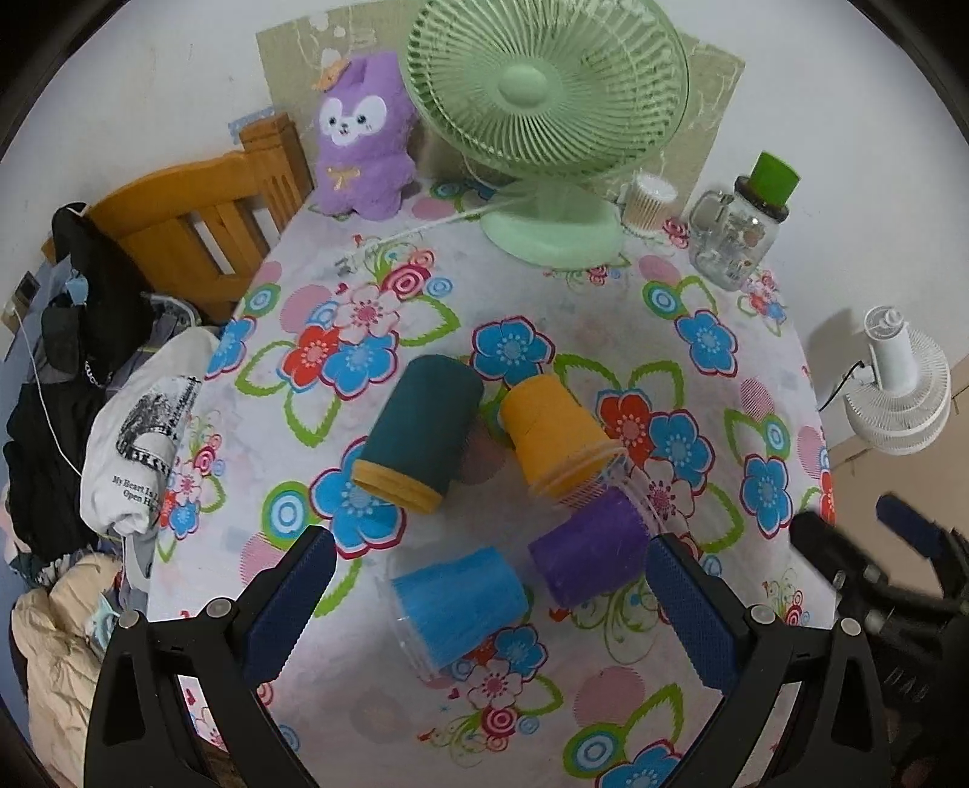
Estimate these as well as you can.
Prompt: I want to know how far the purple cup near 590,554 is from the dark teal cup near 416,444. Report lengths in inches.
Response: 5.1 in or so.

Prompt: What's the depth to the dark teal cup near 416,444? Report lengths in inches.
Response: About 9.4 in from the camera.

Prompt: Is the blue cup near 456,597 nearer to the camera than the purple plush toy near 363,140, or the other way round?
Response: The blue cup.

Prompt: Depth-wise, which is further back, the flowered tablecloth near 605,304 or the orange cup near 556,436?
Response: The flowered tablecloth, by depth.

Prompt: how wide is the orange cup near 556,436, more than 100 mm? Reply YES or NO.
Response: NO

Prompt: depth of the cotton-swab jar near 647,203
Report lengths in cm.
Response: Estimated at 37.2 cm.

